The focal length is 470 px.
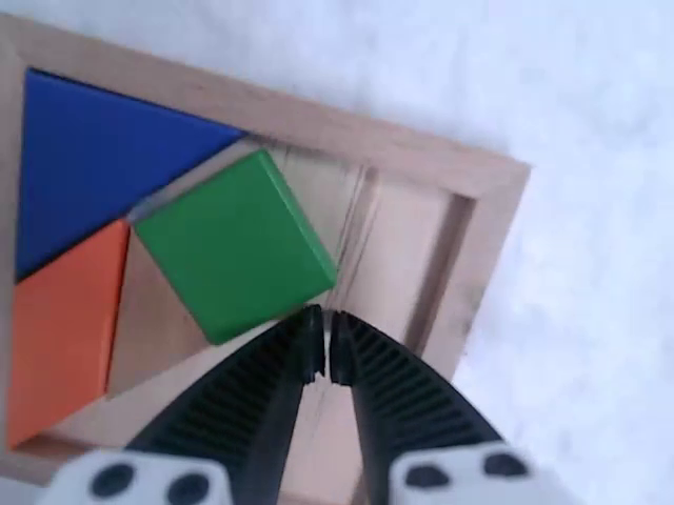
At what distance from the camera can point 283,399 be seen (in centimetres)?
10.1

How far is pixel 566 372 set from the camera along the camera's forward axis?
5.18 inches

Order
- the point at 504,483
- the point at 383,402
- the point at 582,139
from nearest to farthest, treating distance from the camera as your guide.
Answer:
the point at 504,483
the point at 383,402
the point at 582,139

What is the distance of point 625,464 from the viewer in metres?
0.141

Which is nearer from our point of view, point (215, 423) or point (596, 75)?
point (215, 423)

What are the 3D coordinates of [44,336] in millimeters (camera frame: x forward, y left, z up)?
(121, 78, -21)

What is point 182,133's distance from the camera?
10.7cm

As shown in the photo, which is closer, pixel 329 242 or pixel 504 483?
pixel 504 483

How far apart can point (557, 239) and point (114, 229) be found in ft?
0.356

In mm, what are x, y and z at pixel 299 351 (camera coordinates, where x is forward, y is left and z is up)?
(112, 12, -23)

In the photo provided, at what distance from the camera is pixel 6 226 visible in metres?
0.115

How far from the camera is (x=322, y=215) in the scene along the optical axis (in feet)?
0.383

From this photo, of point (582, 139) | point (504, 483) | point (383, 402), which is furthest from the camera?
point (582, 139)

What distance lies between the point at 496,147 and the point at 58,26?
0.338 ft

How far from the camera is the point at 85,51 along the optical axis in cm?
10.2

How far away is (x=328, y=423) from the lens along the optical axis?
13.5cm

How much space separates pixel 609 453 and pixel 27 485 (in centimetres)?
17.4

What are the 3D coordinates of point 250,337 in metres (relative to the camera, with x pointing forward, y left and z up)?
(0.127, 0.027, -0.022)

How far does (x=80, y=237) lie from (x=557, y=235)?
117mm

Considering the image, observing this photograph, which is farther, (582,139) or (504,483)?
(582,139)

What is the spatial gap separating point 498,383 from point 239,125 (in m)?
0.096

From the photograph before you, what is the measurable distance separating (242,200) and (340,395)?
2.40 inches

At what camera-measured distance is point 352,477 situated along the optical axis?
5.51 inches
